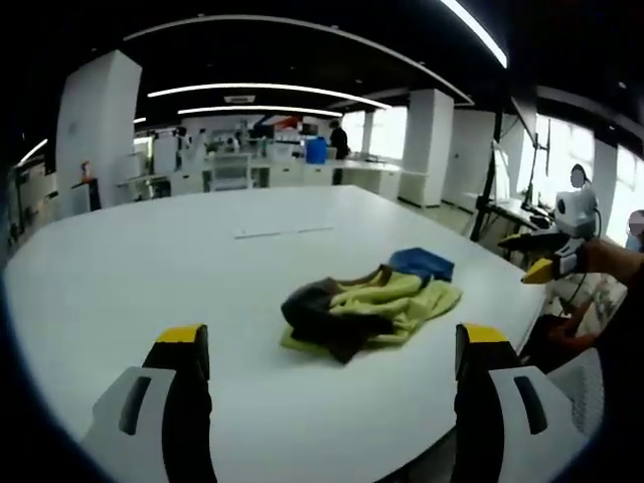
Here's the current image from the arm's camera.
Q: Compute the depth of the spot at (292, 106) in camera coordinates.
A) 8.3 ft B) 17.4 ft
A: B
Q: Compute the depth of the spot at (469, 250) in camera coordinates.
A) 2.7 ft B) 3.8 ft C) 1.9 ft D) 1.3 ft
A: C
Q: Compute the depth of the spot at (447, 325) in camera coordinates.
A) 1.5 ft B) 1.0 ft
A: B
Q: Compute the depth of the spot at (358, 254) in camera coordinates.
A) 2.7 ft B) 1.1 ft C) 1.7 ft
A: C
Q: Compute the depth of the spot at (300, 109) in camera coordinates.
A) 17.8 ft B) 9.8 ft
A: A
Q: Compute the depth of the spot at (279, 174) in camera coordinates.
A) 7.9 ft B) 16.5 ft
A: A
